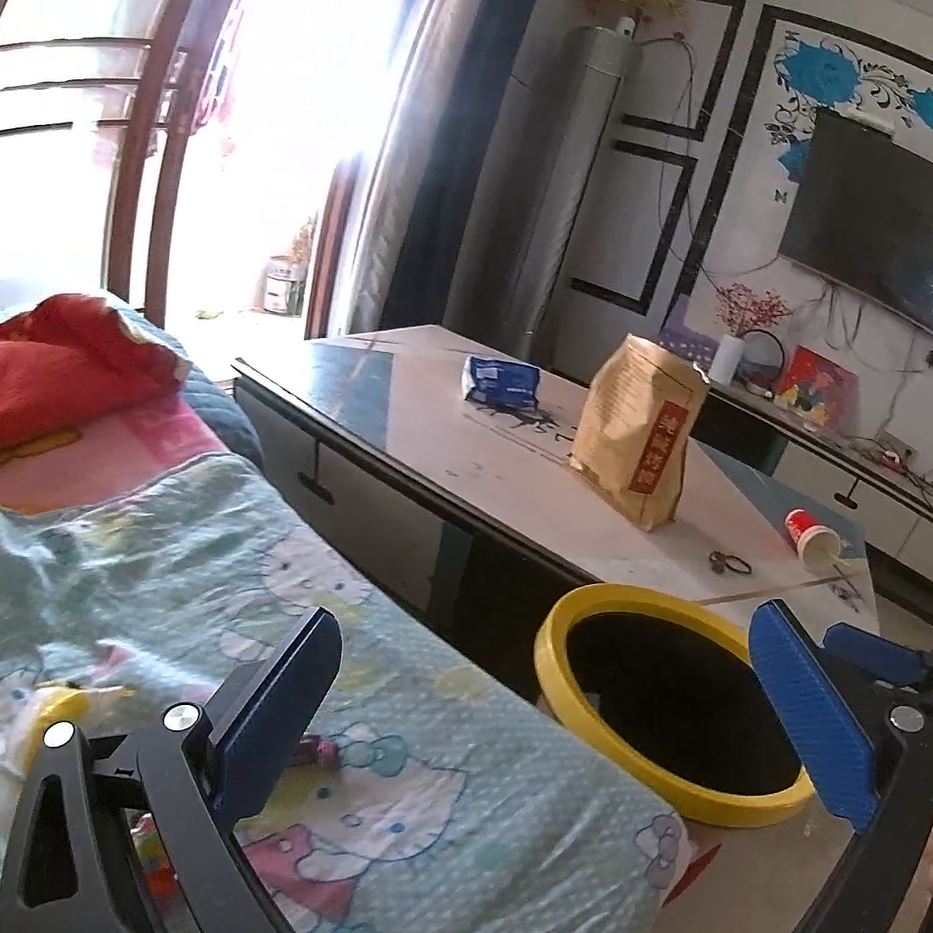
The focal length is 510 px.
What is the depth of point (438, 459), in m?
0.768
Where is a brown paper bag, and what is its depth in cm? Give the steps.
Pixel: (645, 397)
Edges: (616, 508), (659, 347)
Span in the image = sqrt((659 - 616)^2 + (508 - 347)^2) = 167 px
Physical span: about 25.4 cm
Depth = focal length * physical span / span in the image = 510 * 25.4 / 167 = 77.6 cm
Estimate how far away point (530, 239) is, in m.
2.035
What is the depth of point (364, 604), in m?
0.293
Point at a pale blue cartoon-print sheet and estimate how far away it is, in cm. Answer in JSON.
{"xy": [473, 836], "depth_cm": 18.4}
